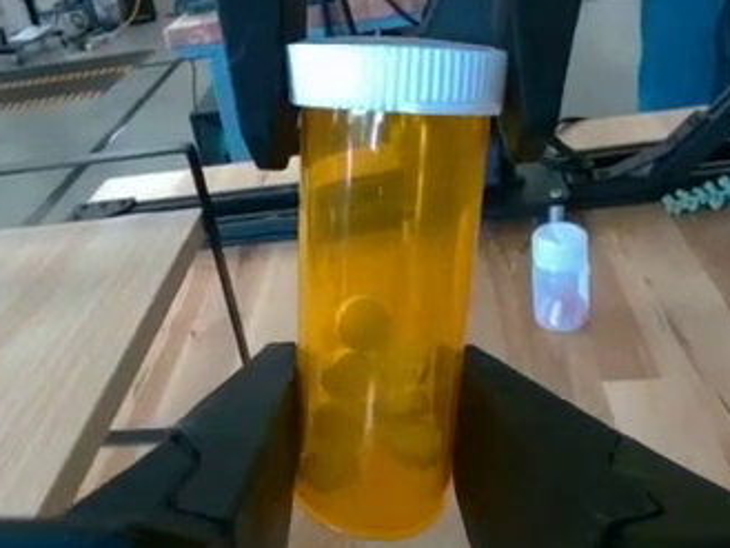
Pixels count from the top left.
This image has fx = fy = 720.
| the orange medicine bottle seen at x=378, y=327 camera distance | 0.09 meters |
